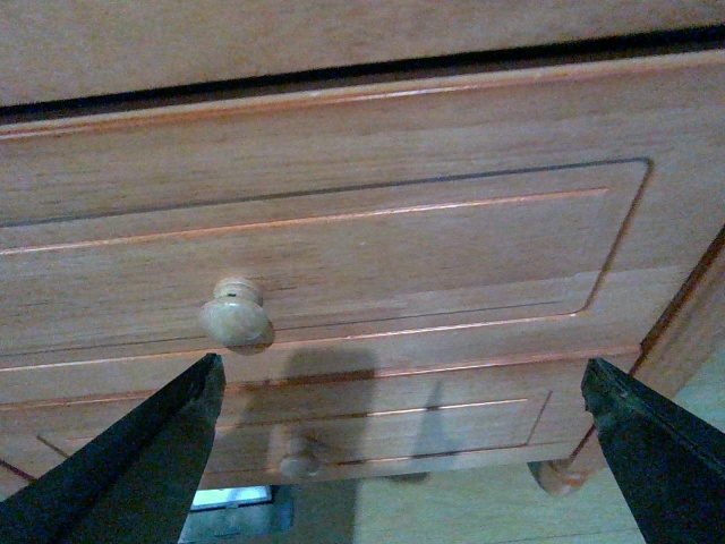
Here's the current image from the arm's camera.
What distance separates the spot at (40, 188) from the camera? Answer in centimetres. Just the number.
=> 12.7
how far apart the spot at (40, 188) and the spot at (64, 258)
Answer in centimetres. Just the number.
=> 2.9
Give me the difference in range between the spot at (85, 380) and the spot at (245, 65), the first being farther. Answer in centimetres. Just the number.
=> 9.5
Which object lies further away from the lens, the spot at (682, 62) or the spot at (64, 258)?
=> spot at (64, 258)
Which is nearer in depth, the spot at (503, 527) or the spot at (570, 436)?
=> spot at (570, 436)
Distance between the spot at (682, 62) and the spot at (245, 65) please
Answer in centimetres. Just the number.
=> 10.9
